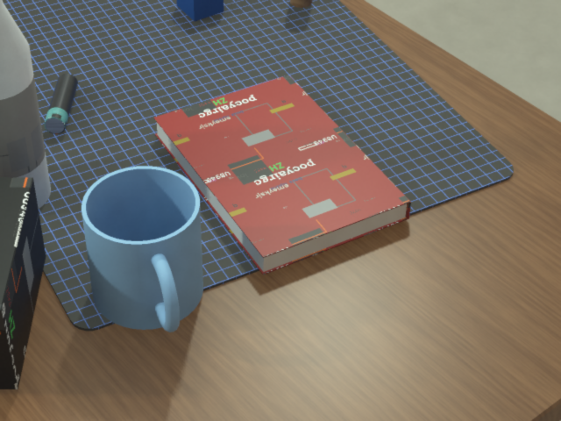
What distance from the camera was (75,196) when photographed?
3.178 ft

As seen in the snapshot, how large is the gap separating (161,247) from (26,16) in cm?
44.8

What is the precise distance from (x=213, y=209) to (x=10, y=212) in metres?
0.184

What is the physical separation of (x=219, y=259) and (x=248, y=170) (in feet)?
0.290

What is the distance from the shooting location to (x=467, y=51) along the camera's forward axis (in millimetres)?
2708

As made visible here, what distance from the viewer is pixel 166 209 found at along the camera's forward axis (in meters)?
0.887

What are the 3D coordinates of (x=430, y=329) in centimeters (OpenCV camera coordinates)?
(11.0, 8.7, 86.9)

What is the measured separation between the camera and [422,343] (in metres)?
0.859

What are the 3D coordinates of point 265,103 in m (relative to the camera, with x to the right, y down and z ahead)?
(-0.013, -0.093, 1.034)

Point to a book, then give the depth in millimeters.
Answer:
(280, 173), 965 millimeters

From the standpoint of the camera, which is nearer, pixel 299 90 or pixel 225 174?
pixel 225 174

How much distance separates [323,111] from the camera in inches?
40.44

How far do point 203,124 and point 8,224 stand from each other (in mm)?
239

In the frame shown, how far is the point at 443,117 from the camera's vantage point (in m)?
1.054

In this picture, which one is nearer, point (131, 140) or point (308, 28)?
point (131, 140)

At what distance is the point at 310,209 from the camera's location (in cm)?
93.3

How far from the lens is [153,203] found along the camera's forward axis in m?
0.887

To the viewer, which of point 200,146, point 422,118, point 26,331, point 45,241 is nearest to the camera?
point 26,331
